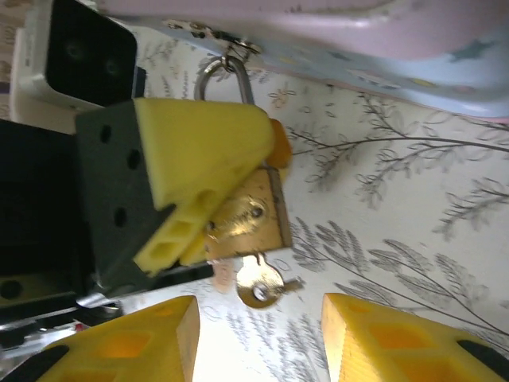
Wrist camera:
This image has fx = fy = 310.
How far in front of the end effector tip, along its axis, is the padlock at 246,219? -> 13 mm.
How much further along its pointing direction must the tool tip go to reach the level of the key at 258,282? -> 7 mm.
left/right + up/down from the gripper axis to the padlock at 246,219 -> 4 mm to the left, 24 mm up.
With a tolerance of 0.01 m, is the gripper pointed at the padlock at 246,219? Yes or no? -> No.
